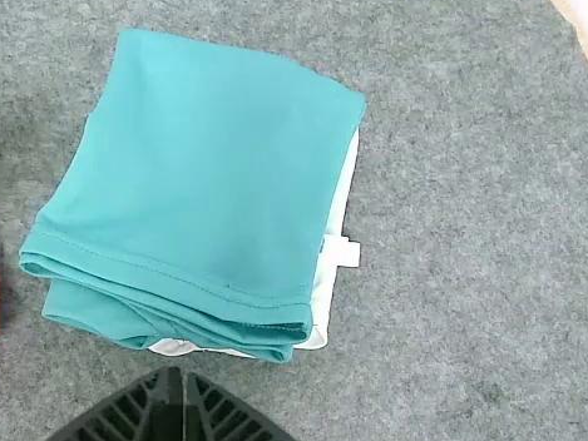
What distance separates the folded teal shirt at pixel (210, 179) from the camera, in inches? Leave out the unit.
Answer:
11.6
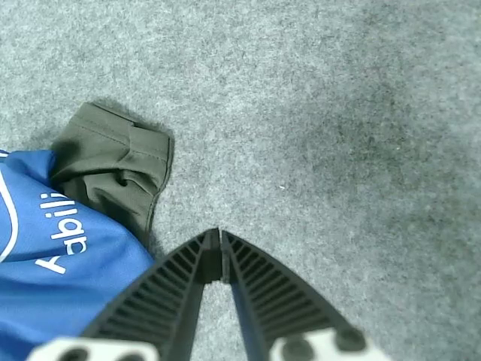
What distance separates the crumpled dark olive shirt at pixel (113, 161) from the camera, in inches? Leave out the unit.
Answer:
8.8
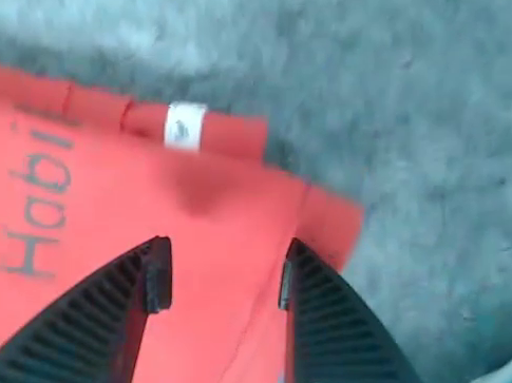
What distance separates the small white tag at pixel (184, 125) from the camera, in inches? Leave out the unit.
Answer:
5.3
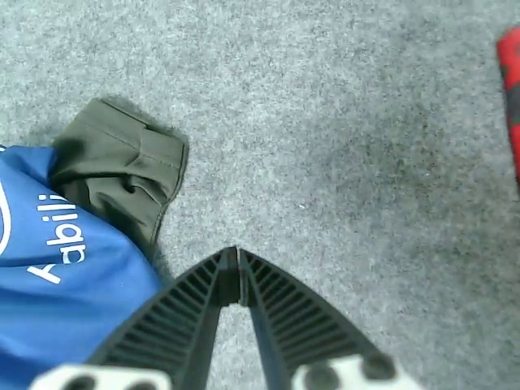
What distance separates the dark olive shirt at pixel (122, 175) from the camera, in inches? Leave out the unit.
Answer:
8.7
